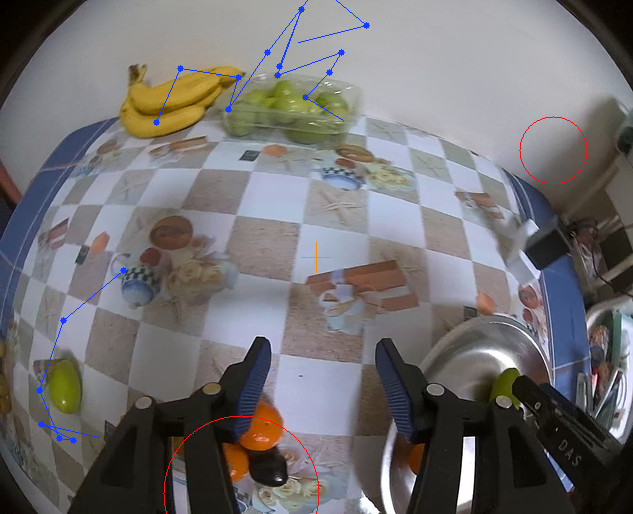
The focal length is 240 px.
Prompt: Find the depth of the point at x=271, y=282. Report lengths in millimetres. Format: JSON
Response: {"estimate_mm": 207}

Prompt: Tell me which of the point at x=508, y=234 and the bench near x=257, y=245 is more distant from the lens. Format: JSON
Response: {"estimate": "point at x=508, y=234"}

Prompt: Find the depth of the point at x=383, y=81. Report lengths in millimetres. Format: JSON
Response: {"estimate_mm": 284}

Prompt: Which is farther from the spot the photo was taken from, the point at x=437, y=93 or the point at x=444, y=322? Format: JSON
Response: {"estimate": "point at x=437, y=93"}

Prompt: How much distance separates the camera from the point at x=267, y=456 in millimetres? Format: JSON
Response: {"estimate_mm": 140}

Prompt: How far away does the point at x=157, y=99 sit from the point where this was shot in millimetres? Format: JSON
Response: {"estimate_mm": 227}

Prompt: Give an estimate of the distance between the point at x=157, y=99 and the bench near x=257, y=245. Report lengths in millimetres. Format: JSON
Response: {"estimate_mm": 303}

